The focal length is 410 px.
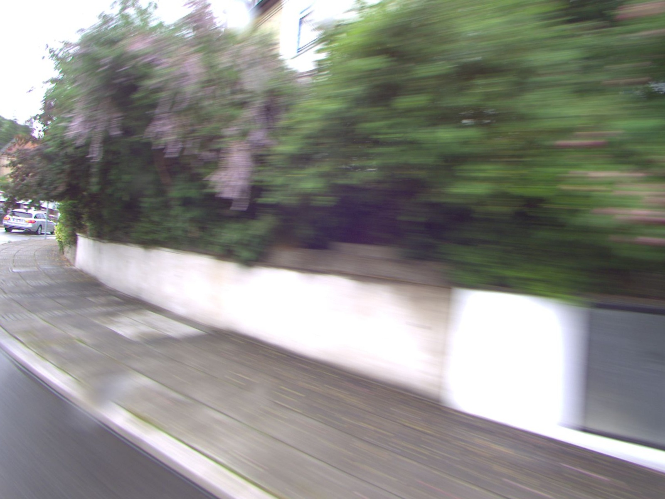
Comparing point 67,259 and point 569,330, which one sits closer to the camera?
point 569,330

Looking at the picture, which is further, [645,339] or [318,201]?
[318,201]

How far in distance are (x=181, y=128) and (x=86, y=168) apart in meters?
3.36

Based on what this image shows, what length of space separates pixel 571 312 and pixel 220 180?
413 cm

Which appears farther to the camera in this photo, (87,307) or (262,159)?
(87,307)

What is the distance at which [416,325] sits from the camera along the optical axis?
452cm

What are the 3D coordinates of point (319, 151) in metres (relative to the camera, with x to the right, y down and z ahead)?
(-0.14, -1.06, 4.65)

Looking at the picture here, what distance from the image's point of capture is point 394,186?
4.28 m

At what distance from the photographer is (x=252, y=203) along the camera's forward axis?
6.08 metres

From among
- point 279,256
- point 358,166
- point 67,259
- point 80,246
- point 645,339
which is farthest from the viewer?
point 67,259

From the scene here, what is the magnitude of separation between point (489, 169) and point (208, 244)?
4.63 meters

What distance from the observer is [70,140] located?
671 centimetres

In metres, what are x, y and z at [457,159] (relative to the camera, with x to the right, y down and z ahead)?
(1.14, -0.79, 3.72)

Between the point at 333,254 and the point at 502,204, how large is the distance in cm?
240

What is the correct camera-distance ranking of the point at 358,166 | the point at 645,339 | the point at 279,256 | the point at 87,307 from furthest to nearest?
the point at 87,307, the point at 279,256, the point at 358,166, the point at 645,339

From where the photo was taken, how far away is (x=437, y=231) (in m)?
5.07

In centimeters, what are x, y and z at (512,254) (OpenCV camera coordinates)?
(179, 5, 404)

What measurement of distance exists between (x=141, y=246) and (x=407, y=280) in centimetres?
559

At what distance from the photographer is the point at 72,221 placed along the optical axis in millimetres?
11792

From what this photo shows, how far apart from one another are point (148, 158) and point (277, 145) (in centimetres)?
279

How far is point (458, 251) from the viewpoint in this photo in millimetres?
4343

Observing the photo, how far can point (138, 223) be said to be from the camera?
7973mm

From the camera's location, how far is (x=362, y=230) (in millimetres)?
6145
